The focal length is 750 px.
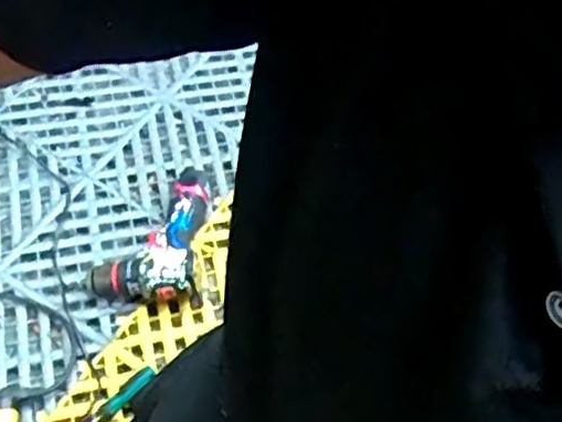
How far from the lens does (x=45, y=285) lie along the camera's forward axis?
1046 millimetres

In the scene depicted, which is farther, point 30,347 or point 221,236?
point 221,236

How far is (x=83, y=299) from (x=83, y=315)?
2.6 cm

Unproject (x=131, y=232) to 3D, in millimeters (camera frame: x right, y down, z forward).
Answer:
(-222, 32, 1107)

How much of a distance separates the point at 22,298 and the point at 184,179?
0.955ft

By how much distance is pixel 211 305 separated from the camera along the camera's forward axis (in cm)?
105.0

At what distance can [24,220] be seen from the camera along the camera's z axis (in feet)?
3.65

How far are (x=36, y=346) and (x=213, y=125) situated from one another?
45.3cm

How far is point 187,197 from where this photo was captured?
1078 mm

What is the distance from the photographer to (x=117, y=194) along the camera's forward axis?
114.0cm

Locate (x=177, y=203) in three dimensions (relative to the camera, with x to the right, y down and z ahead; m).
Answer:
(-0.150, -0.010, 1.072)

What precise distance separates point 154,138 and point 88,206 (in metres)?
0.16

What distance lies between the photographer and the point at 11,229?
1104 mm

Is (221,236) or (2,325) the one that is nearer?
(2,325)

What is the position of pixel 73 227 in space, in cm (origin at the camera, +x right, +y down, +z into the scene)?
(-31.0, 2.4, 110.6)

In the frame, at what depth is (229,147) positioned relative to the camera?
1.22 metres

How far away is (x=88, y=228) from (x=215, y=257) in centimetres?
19.6

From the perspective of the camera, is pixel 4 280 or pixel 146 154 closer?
pixel 4 280

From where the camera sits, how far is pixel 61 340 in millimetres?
1000

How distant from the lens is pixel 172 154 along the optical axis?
3.909ft

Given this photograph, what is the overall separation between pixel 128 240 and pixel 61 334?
0.567 ft
